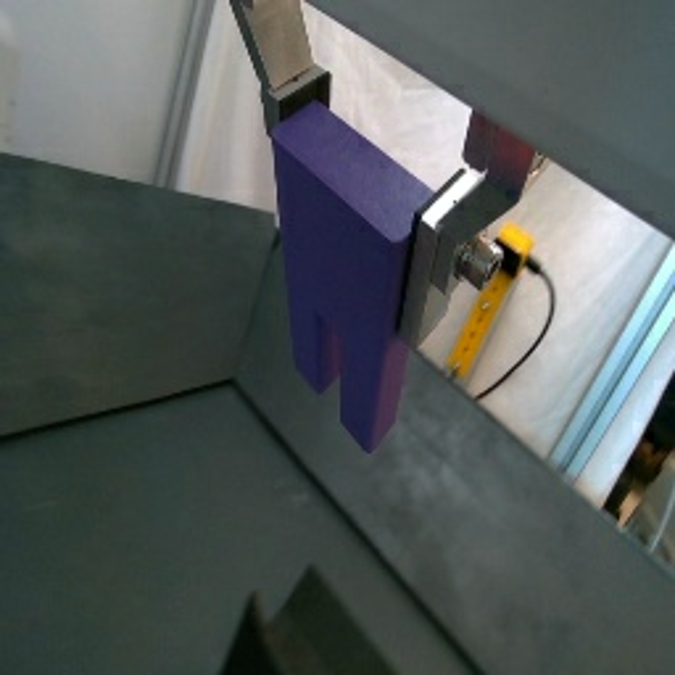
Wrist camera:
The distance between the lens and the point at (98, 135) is 88 centimeters.
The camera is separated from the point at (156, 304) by 52 centimeters.
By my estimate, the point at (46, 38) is 76 centimeters from the camera.
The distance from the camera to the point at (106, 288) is 47 centimeters.
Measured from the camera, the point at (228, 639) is 35 centimeters away.
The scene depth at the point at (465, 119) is 65 centimeters.
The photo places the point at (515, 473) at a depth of 52 centimeters.
